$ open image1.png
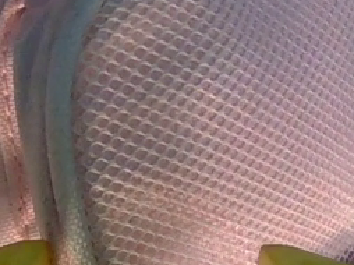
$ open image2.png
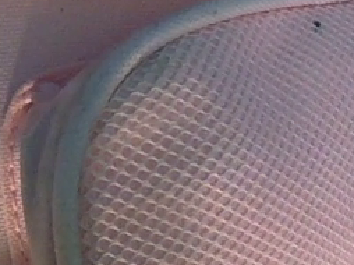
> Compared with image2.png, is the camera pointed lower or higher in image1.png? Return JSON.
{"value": "lower"}
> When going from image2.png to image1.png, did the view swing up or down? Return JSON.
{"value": "down"}
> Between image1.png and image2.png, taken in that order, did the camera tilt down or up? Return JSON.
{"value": "up"}
